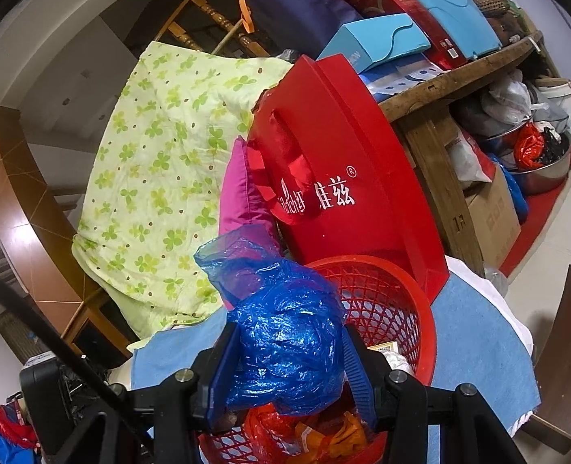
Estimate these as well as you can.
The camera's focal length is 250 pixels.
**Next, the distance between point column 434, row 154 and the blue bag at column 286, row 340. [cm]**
54.9 cm

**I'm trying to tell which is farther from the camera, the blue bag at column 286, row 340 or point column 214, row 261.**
Point column 214, row 261

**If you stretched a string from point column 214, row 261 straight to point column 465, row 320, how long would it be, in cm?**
30.6 cm

